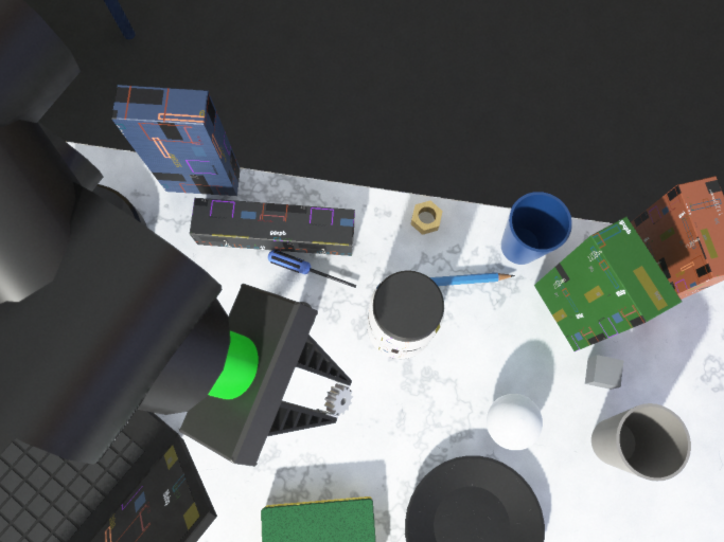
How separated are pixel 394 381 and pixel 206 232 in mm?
259

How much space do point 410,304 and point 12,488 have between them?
44.3cm

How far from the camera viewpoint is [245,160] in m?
1.556

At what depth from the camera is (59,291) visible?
0.302 m

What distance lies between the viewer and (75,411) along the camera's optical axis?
1.006 ft

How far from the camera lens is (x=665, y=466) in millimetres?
627

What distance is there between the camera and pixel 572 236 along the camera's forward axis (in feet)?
2.503

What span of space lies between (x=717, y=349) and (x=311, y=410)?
0.492 m

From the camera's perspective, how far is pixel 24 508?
67.1cm

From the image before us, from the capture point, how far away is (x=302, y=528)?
25.65 inches

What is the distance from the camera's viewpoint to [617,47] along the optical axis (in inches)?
64.83

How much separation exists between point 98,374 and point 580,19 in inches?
65.35

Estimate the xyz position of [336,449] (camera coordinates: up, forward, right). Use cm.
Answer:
(-18.9, 70.0, -2.7)

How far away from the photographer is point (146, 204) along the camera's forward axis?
0.766 m

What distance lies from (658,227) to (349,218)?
0.313m

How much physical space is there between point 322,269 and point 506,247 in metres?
0.206

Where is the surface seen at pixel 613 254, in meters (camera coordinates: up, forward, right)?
(0.014, 0.563, 0.215)

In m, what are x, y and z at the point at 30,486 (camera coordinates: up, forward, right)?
(-0.217, 0.675, -0.334)
